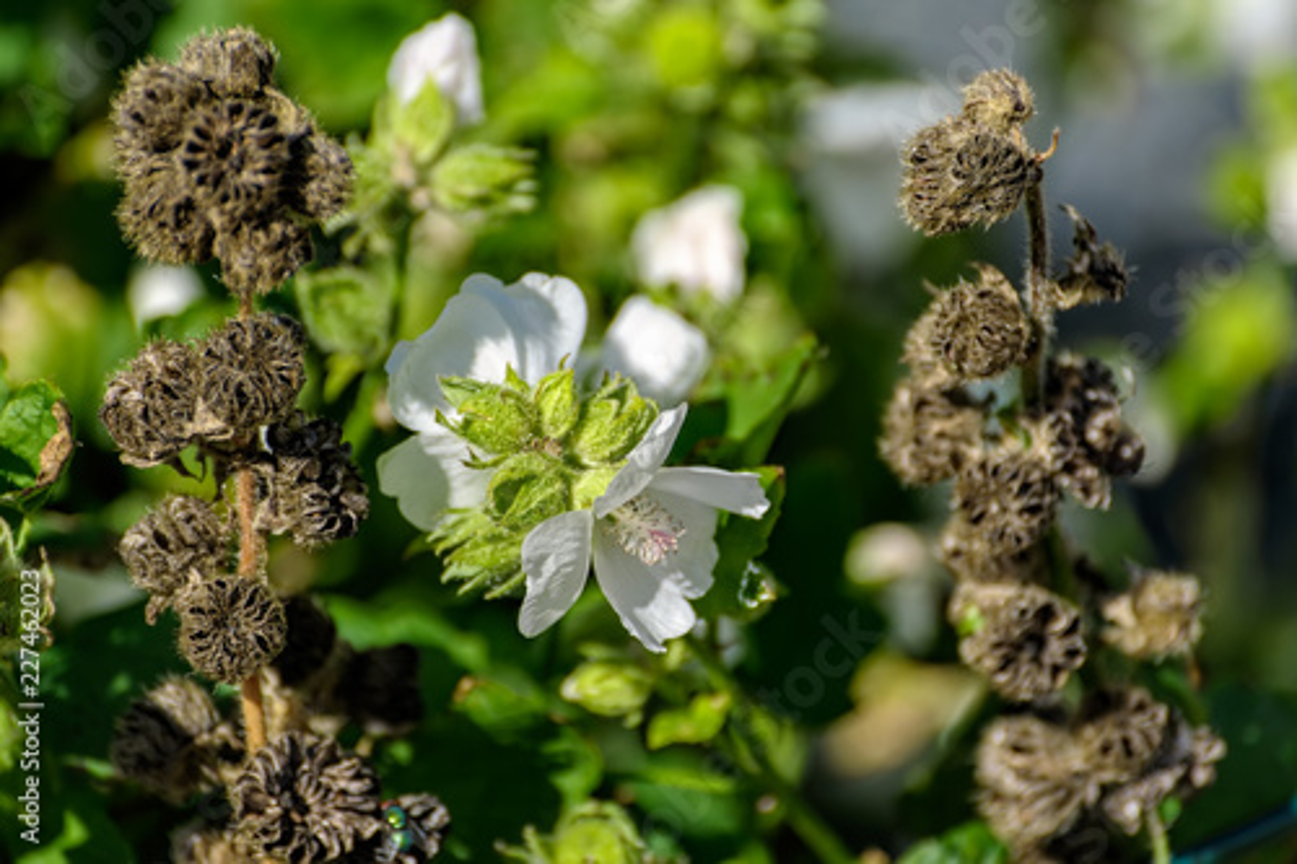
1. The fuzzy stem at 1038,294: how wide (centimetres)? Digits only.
0.3
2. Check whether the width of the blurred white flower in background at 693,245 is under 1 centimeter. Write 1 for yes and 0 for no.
0
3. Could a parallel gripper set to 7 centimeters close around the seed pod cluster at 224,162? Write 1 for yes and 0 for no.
1
